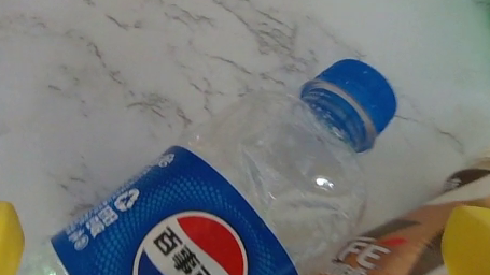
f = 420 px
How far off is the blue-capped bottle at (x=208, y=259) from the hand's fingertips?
10 mm
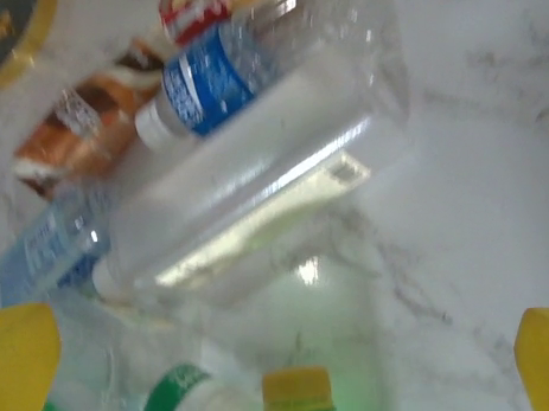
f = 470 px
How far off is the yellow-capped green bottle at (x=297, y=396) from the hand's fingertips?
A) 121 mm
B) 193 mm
A
